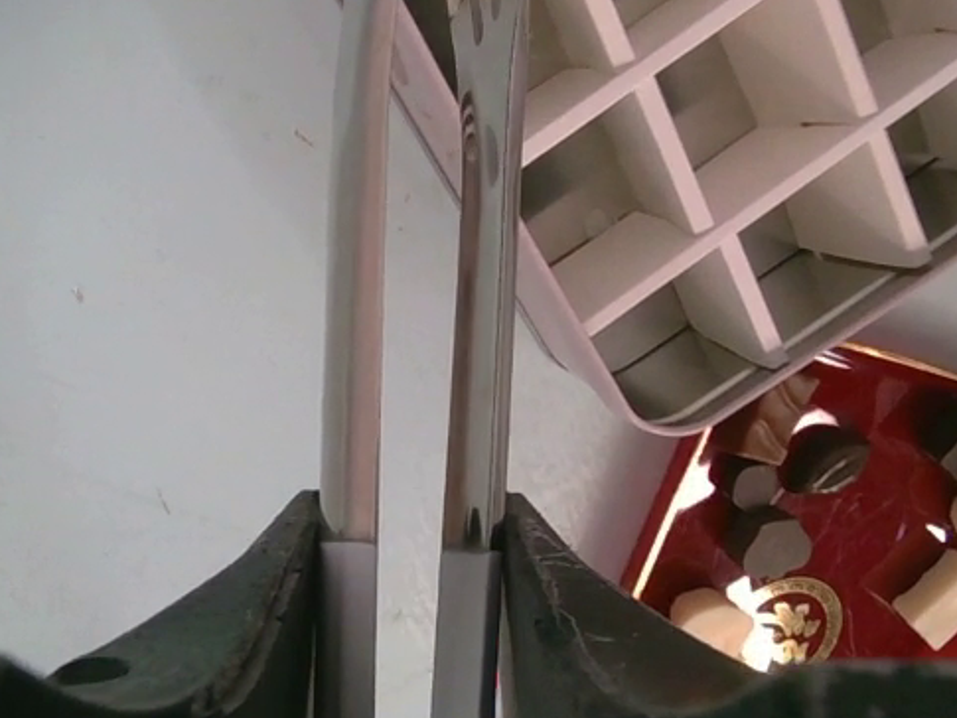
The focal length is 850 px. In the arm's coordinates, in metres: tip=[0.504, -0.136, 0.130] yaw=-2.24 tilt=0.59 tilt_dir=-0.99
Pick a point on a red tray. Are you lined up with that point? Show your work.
Red tray: pixel (883, 533)
Going straight down, the gripper lands at: (412, 507)
Offset right in the picture ~ 0.210 m
Offset up in the picture ~ -0.088 m
Picture right, in the arm's axes = (cos(yaw), sin(yaw)) = (cos(-2.24), sin(-2.24)) = (-0.620, -0.784)
Picture up, in the arm's axes = (-sin(yaw), cos(yaw)) = (0.784, -0.620)
Move = offset right * picture right + offset up * picture up = 0.210 * (-0.620, -0.784) + (-0.088) * (0.784, -0.620) = (-0.199, -0.110) m
Target = tip + move = (0.504, -0.136) + (-0.199, -0.110) = (0.305, -0.246) m
Length of the move = sqrt((-0.199)**2 + (-0.110)**2) = 0.227 m
Lined up (within 0.02 m)? 0.227 >= 0.02, so no
